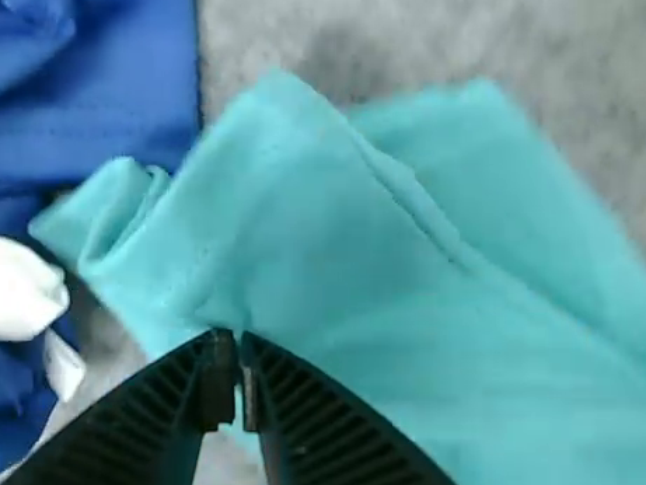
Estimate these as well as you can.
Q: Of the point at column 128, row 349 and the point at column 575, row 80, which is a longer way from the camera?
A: That would be the point at column 128, row 349.
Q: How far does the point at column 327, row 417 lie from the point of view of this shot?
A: Its depth is about 3.9 inches.
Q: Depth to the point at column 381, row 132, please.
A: Its depth is about 5.5 inches.
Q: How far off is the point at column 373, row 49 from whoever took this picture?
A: I'd say 5.4 inches.
